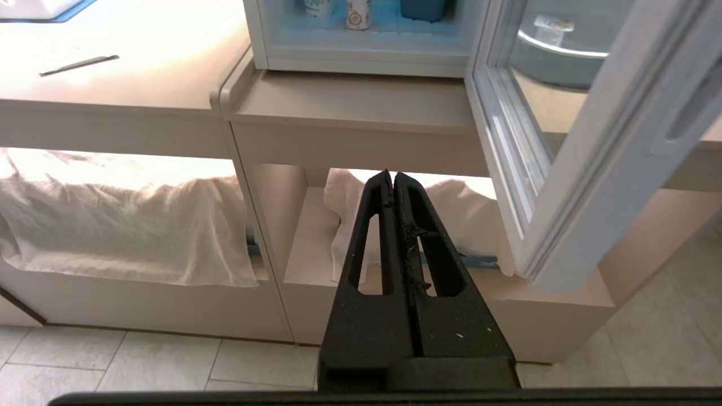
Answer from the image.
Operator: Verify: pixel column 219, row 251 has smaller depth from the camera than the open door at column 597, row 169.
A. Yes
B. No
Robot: B.
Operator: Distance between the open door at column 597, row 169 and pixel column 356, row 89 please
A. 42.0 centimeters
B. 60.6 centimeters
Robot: A.
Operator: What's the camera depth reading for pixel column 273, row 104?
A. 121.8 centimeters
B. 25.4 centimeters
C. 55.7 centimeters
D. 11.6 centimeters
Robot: C.
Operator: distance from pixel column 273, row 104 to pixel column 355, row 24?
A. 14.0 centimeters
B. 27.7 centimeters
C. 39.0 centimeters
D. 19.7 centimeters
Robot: D.
